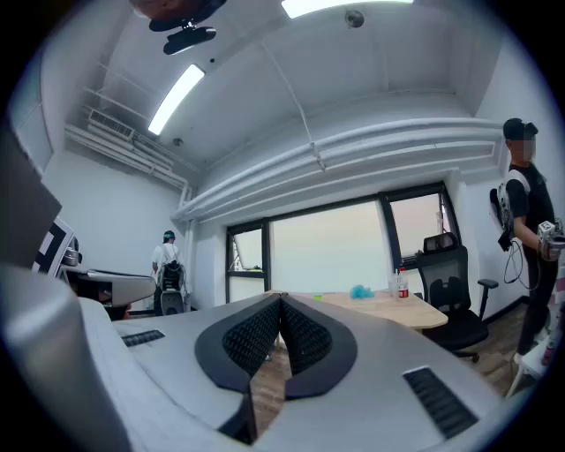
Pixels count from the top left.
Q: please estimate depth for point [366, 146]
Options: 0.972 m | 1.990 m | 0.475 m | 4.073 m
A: 0.972 m
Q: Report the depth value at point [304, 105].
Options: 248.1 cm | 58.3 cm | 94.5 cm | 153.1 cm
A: 153.1 cm
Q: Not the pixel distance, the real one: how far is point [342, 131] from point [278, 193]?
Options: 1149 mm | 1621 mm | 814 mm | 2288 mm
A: 1149 mm
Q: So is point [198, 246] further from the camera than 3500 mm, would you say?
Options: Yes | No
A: No
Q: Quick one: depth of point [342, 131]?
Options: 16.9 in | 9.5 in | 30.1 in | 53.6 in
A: 53.6 in
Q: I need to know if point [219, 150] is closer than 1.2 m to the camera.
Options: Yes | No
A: No
